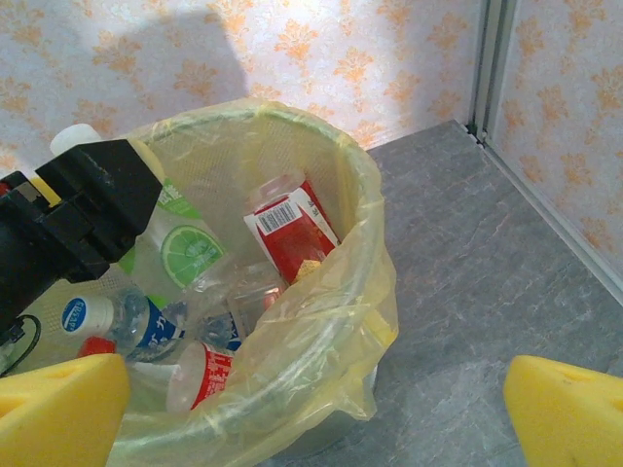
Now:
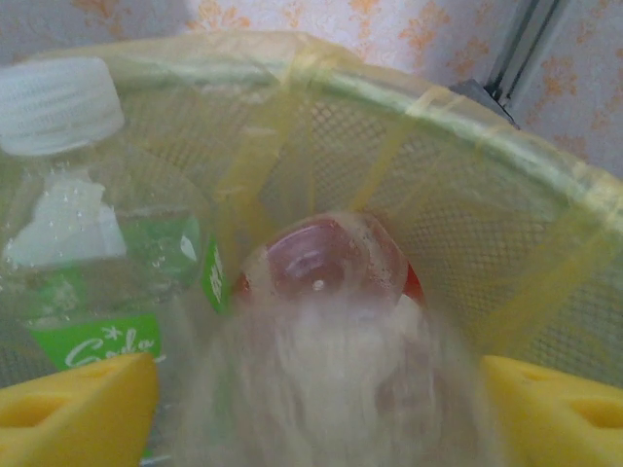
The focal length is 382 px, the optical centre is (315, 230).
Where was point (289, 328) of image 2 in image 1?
[258, 206]
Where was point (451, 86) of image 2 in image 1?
[435, 125]
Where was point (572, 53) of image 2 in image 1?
[515, 96]
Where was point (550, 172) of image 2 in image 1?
[331, 134]
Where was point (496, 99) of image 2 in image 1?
[474, 133]
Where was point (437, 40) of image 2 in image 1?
[414, 94]
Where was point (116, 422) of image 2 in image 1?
on the gripper
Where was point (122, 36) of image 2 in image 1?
[210, 105]
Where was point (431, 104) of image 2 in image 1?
[302, 117]
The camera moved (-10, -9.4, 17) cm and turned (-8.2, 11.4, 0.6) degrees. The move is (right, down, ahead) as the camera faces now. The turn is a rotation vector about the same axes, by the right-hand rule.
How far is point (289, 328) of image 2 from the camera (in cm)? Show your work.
Same point in image 1: (258, 206)
Lens distortion: small
Without the rotation = (258, 206) rotated by (8.2, -11.4, -0.6) degrees = (174, 148)
Disparity in y = 148 - 328 = -180 px
Pixels from centre = 148 - 230 = -82 px
Depth = (focal length × move down - pixels from centre × move ahead) / disparity = (382 × (-9.4) - (-82) × 17) / (-180) = (-3590.8 - (-1394)) / (-180) = -2196.8 / (-180) = 12.2 cm
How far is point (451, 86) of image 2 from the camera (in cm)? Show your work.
Same point in image 1: (435, 125)
Lens distortion: small
Without the rotation = (435, 125) rotated by (8.2, -11.4, -0.6) degrees = (358, 68)
Disparity in x = 358 - 451 = -93 px
Pixels from centre = 358 - 315 = 43 px
Depth = (focal length × move right - pixels from centre × move ahead) / disparity = (382 × (-10) - 43 × 17) / (-93) = (-3820 - 731) / (-93) = -4551 / (-93) = 48.9 cm
